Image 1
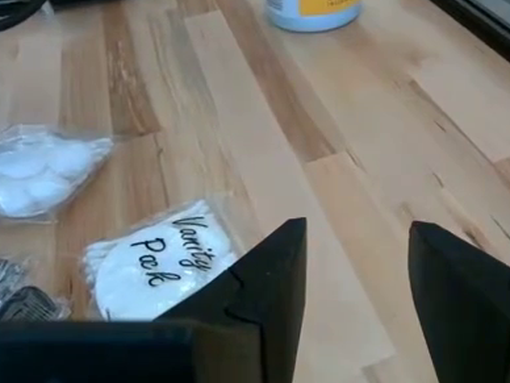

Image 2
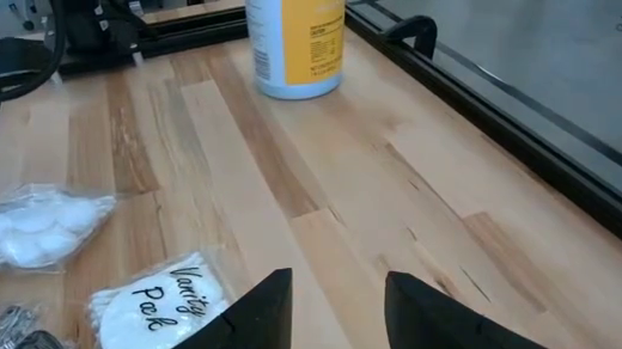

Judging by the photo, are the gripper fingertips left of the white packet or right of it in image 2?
right
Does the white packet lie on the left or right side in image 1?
left
